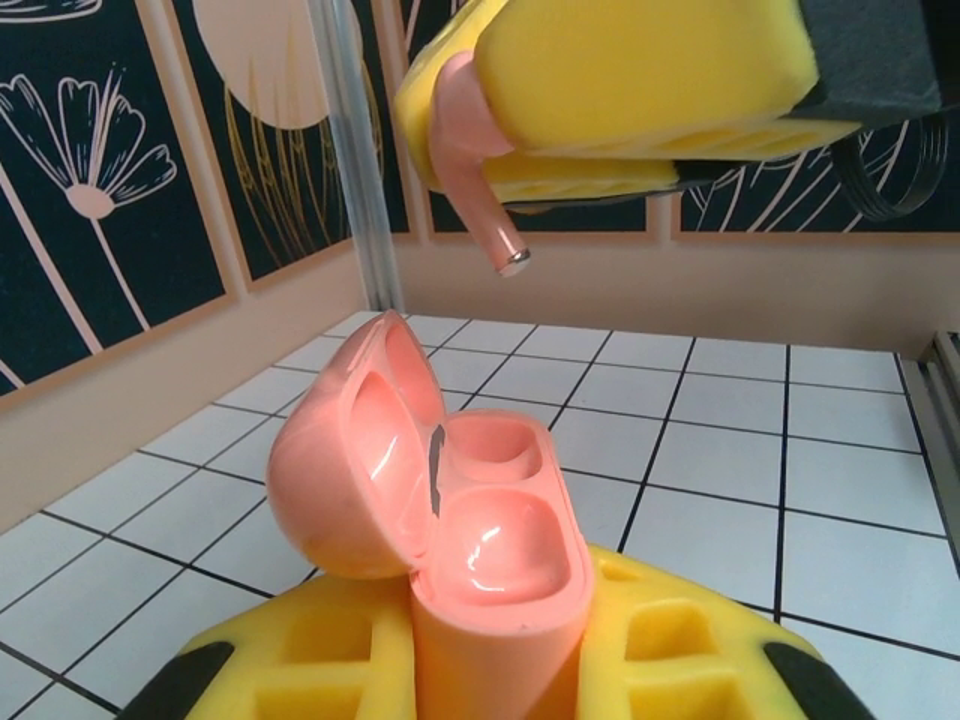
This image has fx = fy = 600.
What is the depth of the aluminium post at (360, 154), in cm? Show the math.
Physical size ≈ 5.6 cm
Edge pixels: (337, 159), (375, 152)
Apparent size = √((375 − 337)² + (159 − 152)²) = 39 px
Depth = focal length × physical size / apparent size = 600 × 5.6 / 39 = 86.2 cm
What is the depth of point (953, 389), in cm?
56.2
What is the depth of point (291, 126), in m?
0.768
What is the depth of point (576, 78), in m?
0.072
